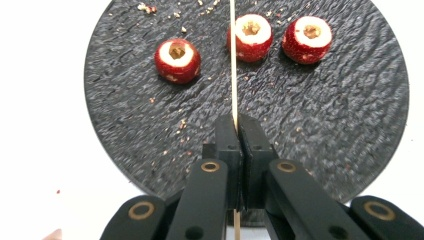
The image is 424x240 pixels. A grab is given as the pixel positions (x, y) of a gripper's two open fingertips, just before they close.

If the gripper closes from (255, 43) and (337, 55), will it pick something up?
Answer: No

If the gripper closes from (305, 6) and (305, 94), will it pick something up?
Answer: Yes

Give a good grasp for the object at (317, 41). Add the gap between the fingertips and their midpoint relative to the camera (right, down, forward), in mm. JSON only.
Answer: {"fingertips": [[293, 7], [315, 94]], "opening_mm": 73, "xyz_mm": [65, -51, 152]}

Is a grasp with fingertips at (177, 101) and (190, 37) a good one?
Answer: Yes

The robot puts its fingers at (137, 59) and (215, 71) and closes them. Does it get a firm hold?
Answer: Yes

